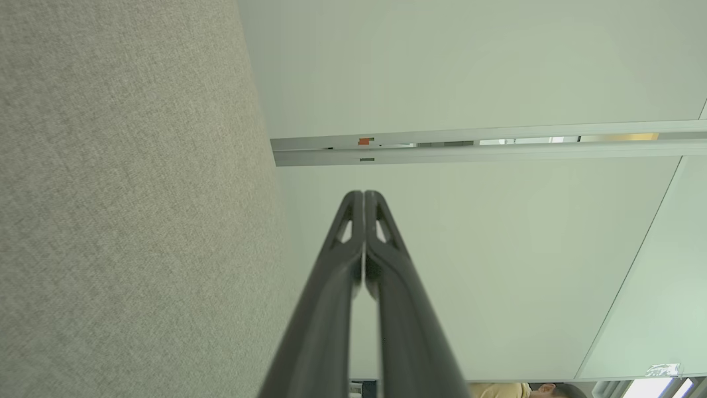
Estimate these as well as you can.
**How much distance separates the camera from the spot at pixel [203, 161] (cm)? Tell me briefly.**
Relative to the camera, the spot at pixel [203, 161] sits at a depth of 25.7 centimetres.

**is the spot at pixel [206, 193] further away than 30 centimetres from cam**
No.

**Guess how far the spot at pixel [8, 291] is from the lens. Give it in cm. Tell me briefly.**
The spot at pixel [8, 291] appears at a camera distance of 12.3 centimetres.

